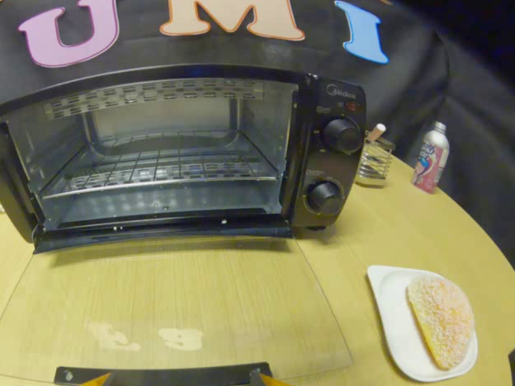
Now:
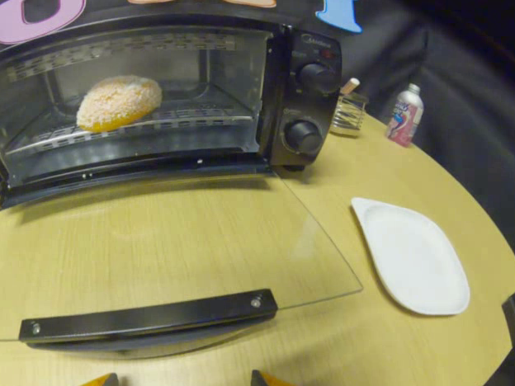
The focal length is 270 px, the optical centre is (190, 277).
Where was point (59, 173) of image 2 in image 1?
[92, 223]
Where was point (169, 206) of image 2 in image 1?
[193, 265]
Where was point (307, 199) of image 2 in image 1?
[322, 266]
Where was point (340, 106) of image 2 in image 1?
[367, 151]
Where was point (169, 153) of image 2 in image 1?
[196, 212]
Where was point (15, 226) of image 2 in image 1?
[48, 270]
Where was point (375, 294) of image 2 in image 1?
[379, 359]
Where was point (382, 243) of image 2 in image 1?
[393, 307]
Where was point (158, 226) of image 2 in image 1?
[181, 285]
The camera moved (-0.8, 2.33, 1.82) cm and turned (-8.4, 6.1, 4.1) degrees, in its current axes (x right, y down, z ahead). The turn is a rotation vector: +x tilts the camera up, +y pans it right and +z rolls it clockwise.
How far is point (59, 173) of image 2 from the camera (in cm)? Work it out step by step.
Same point in image 1: (92, 223)
Lens distortion: too large to triangulate
Estimated depth: about 20.5 cm
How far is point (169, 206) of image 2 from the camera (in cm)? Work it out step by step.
Same point in image 1: (193, 265)
Lens distortion: too large to triangulate
Estimated depth: about 23.3 cm
